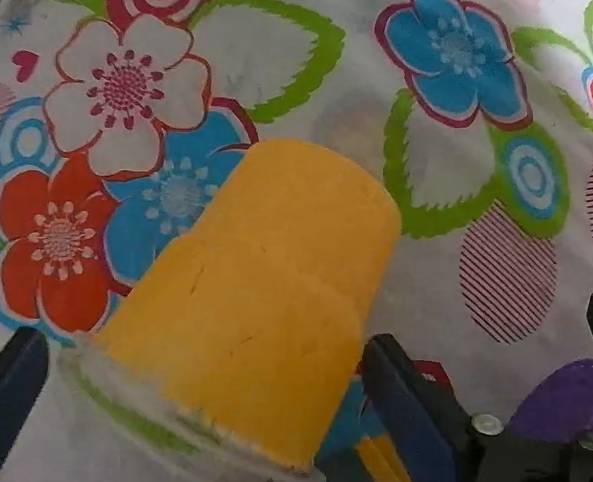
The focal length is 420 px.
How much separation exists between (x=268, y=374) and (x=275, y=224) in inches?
1.36

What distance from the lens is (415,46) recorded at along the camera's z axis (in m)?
0.17

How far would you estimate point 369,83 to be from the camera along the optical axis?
0.17 meters

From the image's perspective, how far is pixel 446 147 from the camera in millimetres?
166

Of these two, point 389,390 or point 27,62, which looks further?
point 27,62

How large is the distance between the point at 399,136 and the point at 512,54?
3.48 inches

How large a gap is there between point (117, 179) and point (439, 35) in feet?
0.52

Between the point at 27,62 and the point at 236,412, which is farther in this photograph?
the point at 27,62

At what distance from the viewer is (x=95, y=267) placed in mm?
142

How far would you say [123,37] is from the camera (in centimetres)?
15.4

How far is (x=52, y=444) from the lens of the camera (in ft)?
0.43

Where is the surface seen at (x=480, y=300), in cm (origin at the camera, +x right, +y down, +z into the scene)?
(7.7, 2.5, 16.1)

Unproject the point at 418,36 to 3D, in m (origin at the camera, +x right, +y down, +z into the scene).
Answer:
(0.060, -0.091, 0.171)

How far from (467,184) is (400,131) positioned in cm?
3.6

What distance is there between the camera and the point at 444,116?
6.59 inches

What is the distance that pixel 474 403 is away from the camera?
15.6 cm

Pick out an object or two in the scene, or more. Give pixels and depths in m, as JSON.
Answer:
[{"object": "orange cup", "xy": [253, 300], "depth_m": 0.090}, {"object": "flowered tablecloth", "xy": [335, 27], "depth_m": 0.166}]

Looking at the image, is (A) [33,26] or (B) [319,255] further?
(A) [33,26]
